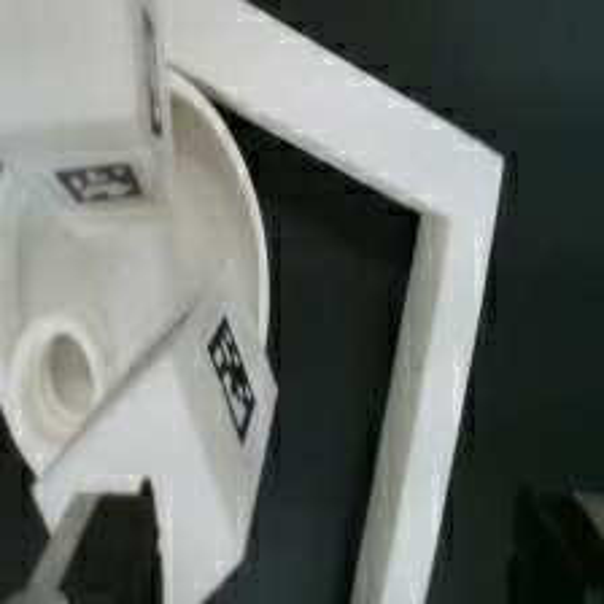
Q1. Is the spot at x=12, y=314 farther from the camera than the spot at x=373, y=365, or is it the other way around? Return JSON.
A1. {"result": "spot at x=373, y=365"}

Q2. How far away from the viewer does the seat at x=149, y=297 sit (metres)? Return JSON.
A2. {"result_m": 0.184}

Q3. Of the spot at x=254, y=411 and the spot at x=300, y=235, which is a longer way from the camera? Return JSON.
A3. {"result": "spot at x=300, y=235"}

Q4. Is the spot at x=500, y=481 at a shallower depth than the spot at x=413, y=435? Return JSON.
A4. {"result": false}

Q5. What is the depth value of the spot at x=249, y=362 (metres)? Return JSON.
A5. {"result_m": 0.150}

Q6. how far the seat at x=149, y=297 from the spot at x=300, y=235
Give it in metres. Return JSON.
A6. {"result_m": 0.069}

